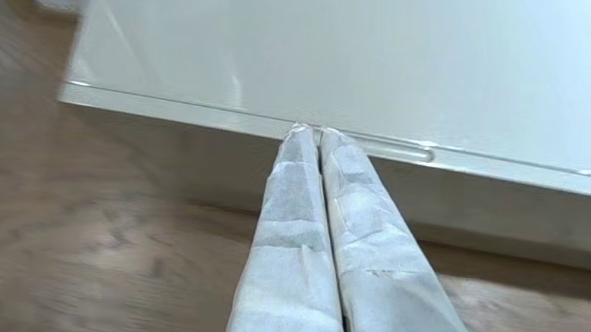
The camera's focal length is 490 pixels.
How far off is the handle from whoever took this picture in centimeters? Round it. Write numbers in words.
Forty-seven centimetres
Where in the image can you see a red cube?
Not visible
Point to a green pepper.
Not in frame
